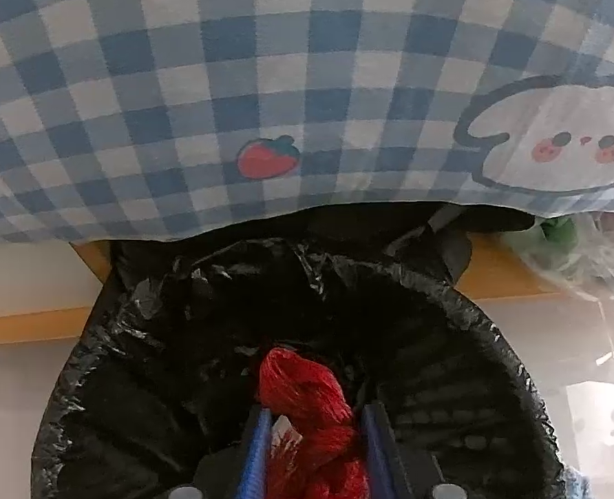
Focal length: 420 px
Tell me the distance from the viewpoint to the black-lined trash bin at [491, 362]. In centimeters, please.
That's 20.7 cm.
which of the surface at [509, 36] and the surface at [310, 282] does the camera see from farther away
The surface at [310, 282], it's more distant.
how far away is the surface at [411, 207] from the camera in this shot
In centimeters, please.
The surface at [411, 207] sits about 29.5 cm away.
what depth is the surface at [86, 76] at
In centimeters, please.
The camera is 11.0 cm from the surface at [86, 76].
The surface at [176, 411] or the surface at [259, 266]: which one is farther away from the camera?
The surface at [176, 411] is farther.
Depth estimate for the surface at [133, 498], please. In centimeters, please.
Around 23.4 cm.
